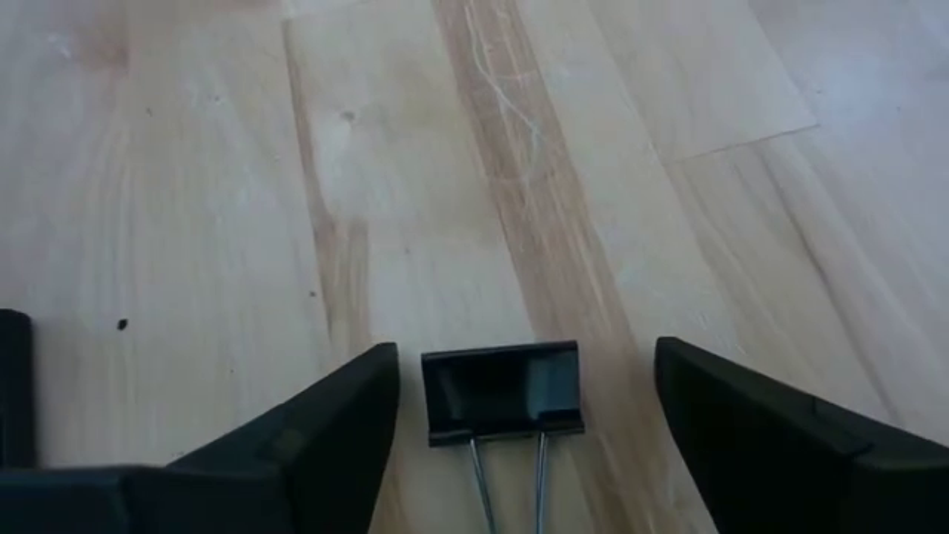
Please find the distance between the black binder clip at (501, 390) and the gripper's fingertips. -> 1.0cm
